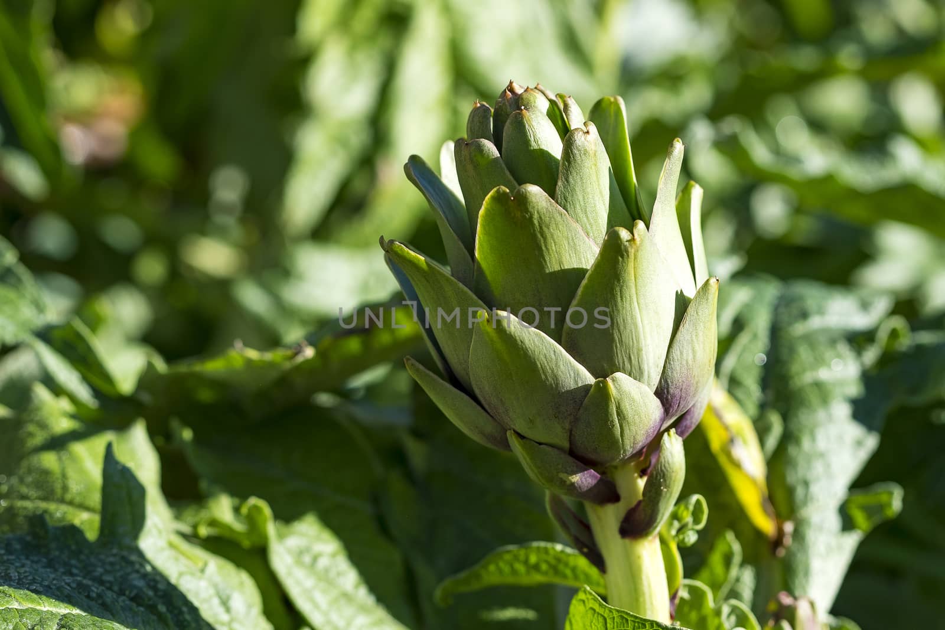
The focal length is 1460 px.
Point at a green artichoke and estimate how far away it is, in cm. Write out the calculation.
Location: (567, 302)
Endpoints: (510, 82), (631, 535)
Size in pixels = sqrt((631 - 510)**2 + (535 - 82)**2) = 469 px
True size ~ 11.2 cm
Depth = focal length * true size / size in pixels = 1460 * 11.2 / 469 = 34.9 cm
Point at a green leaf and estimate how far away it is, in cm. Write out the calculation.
Location: (811, 414)
Endpoints: (800, 283), (825, 609)
Size in pixels = sqrt((825 - 800)**2 + (609 - 283)**2) = 327 px
True size ~ 11.2 cm
Depth = focal length * true size / size in pixels = 1460 * 11.2 / 327 = 50.0 cm
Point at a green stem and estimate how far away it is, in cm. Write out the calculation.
Location: (631, 554)
Endpoints: (612, 474), (647, 618)
Size in pixels = sqrt((647 - 612)**2 + (618 - 474)**2) = 148 px
True size ~ 3.8 cm
Depth = focal length * true size / size in pixels = 1460 * 3.8 / 148 = 37.5 cm
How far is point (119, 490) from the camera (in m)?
0.436
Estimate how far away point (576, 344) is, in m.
0.343
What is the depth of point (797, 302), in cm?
53.7
